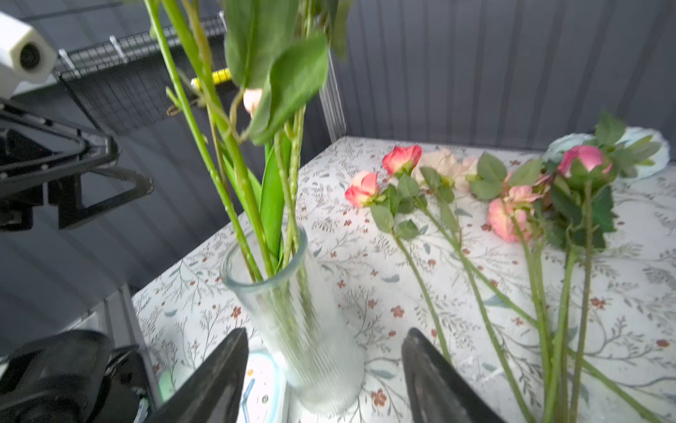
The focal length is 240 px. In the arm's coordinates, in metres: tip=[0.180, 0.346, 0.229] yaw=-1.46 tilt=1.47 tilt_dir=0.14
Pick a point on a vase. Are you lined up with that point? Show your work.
Vase: pixel (289, 306)
Going straight down, the gripper lands: below the picture
Error right in the picture ≈ -0.035 m
Error up in the picture ≈ 0.052 m
Picture right, in the arm's axes = (cos(yaw), sin(yaw)) = (cos(-1.46), sin(-1.46)) = (0.111, -0.994)
Picture up, in the arm's axes = (-sin(yaw), cos(yaw)) = (0.994, 0.111)
Move = error right × picture right + error up × picture up = -0.035 × (0.111, -0.994) + 0.052 × (0.994, 0.111) = (0.048, 0.041) m
New position = tip + move = (0.180, 0.346) + (0.048, 0.041) = (0.228, 0.387) m
Length of the move = √(0.048² + 0.041²) = 0.063 m
Lined up (within 0.02 m)? 0.063 ≥ 0.02, so no
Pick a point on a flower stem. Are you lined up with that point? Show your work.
Flower stem: pixel (559, 347)
Going straight down, the gripper lands: below the picture
Error right in the picture ≈ 0.180 m
Error up in the picture ≈ 0.064 m
Picture right, in the arm's axes = (cos(yaw), sin(yaw)) = (cos(-1.46), sin(-1.46)) = (0.111, -0.994)
Picture up, in the arm's axes = (-sin(yaw), cos(yaw)) = (0.994, 0.111)
Move = error right × picture right + error up × picture up = 0.180 × (0.111, -0.994) + 0.064 × (0.994, 0.111) = (0.084, -0.172) m
New position = tip + move = (0.180, 0.346) + (0.084, -0.172) = (0.264, 0.174) m
Length of the move = √(0.084² + (-0.172)²) = 0.191 m
Lined up (within 0.02 m)? 0.191 ≥ 0.02, so no
